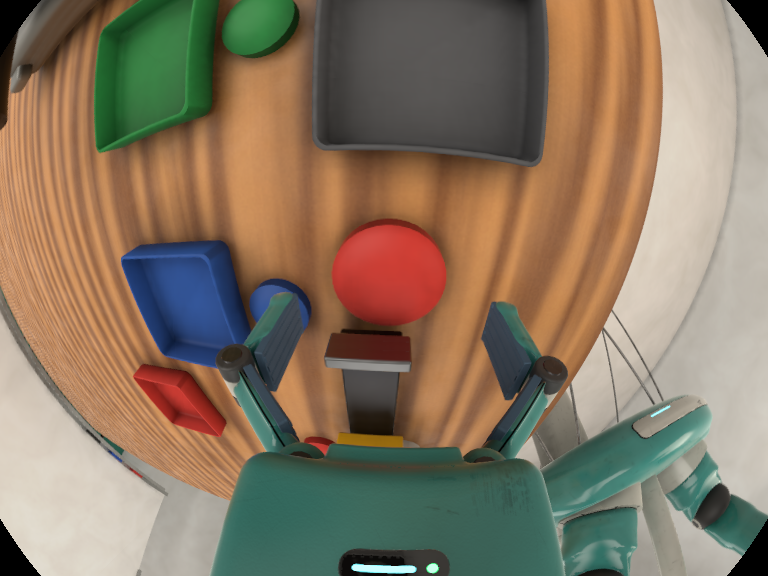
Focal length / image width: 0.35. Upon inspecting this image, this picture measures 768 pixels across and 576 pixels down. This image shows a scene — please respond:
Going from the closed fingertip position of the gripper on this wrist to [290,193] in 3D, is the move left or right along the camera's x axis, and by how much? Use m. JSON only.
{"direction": "left", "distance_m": 0.063}

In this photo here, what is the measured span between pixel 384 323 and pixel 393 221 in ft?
0.220

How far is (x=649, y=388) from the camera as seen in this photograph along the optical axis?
4.496 ft

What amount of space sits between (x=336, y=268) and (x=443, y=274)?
0.065m

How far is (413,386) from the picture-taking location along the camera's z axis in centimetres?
24.0

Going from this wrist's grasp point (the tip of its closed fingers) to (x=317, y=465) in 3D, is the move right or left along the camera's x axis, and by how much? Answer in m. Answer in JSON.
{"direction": "left", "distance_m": 0.019}

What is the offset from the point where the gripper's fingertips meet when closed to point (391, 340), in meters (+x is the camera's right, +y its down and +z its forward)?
(0.000, 0.020, 0.040)

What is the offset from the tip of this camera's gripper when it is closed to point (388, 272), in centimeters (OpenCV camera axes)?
(-0.2, -2.3, 2.0)

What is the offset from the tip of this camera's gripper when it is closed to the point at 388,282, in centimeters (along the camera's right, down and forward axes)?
(-0.2, -1.8, 2.3)

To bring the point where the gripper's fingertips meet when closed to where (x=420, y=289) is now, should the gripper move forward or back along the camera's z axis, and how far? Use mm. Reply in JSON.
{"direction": "forward", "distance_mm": 25}

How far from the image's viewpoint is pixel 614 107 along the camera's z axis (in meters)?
0.106

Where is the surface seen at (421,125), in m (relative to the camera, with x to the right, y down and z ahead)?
(0.021, -0.089, 0.129)

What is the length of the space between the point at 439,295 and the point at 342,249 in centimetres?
6.7

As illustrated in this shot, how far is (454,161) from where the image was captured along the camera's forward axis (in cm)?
14.1

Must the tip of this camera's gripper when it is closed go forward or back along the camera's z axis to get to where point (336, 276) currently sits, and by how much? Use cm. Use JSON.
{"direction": "forward", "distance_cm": 2.7}

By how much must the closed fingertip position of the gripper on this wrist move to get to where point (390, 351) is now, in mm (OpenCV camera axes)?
(-1, 25, 31)

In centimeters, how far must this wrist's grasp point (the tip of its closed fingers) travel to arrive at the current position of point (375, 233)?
4.8

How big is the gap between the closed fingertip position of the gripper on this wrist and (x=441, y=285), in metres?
0.044

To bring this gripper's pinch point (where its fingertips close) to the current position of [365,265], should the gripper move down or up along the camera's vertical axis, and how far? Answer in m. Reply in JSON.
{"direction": "up", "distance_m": 0.027}

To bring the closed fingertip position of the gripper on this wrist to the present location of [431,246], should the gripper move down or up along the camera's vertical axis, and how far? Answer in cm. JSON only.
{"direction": "up", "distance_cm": 3.8}
